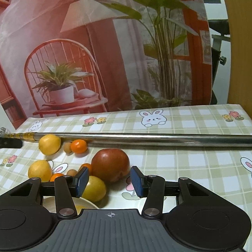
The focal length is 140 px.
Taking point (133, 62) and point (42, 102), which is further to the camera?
point (42, 102)

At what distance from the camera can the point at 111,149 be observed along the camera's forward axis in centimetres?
25.9

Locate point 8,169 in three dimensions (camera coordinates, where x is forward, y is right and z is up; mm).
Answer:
(332, -364, -130)

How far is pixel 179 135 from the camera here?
296mm

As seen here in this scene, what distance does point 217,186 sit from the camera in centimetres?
20.8

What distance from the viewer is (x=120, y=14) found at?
0.439 meters

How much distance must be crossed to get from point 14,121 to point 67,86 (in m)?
0.529

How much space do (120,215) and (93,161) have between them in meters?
0.207

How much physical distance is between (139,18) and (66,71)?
1.297 ft

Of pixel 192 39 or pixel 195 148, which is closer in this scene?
pixel 195 148

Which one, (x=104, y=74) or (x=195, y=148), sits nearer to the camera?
(x=195, y=148)

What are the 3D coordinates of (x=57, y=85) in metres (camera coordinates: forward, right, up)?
(0.639, -0.328, 0.207)

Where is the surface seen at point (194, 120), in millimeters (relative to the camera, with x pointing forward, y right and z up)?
(370, 188, 16)

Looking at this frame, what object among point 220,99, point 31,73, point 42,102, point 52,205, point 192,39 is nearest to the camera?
point 52,205

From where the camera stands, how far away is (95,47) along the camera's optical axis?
0.529 m

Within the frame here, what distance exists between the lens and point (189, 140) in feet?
0.939

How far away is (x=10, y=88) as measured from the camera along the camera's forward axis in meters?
0.640

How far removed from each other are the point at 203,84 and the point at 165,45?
229 millimetres

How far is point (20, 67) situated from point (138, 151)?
726 millimetres

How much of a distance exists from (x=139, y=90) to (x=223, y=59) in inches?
21.44

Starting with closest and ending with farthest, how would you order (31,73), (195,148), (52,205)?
1. (52,205)
2. (195,148)
3. (31,73)

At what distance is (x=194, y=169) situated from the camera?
9.90 inches

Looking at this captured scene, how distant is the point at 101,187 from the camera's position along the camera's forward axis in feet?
0.726
